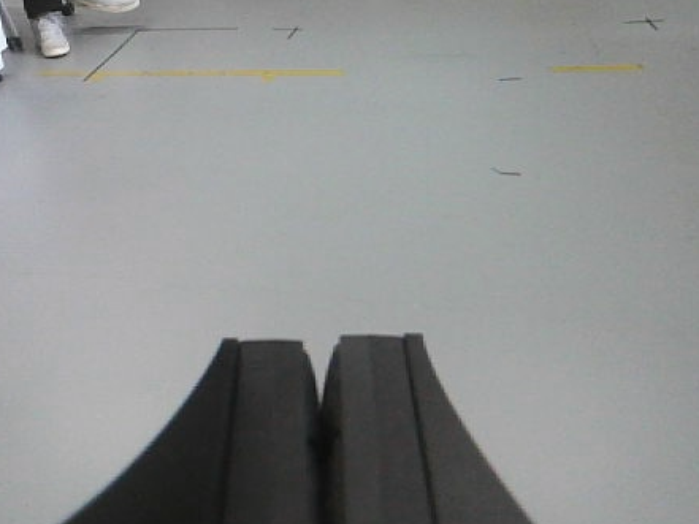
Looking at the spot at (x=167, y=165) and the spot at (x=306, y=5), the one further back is the spot at (x=306, y=5).
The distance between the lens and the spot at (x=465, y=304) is 1.55 m.
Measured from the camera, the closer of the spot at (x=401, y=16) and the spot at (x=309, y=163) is the spot at (x=309, y=163).
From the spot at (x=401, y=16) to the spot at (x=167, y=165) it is 1.34 m.
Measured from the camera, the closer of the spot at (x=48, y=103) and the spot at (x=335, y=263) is the spot at (x=335, y=263).
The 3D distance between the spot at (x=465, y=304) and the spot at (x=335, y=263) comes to 0.30 m.
